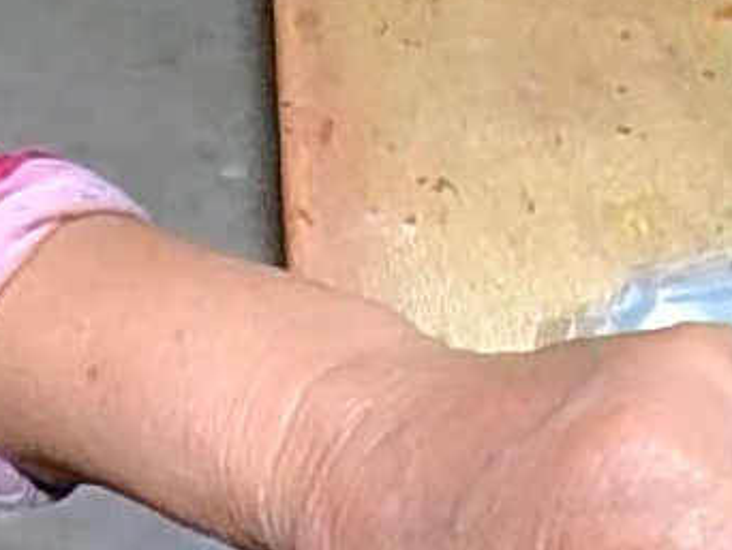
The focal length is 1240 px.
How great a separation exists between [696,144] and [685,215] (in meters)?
0.021

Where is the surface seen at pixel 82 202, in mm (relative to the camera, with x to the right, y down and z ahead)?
(-63, -17, 287)

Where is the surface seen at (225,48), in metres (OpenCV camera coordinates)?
(-0.125, -0.206, 1.136)

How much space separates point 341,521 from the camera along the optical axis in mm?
214

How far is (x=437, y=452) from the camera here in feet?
0.667

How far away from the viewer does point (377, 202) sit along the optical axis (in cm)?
30.2

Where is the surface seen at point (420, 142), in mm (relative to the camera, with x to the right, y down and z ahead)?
(14, -33, 310)

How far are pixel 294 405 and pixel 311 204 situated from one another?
0.267 ft

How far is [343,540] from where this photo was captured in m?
0.213

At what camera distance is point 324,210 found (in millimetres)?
302

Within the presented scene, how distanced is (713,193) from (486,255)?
0.196 feet

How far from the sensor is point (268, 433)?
23.2 centimetres

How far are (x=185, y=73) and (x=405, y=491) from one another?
0.988 meters

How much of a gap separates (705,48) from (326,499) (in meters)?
0.172

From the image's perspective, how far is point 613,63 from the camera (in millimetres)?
319

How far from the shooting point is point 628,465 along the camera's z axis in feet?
0.569

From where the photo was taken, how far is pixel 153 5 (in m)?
1.147
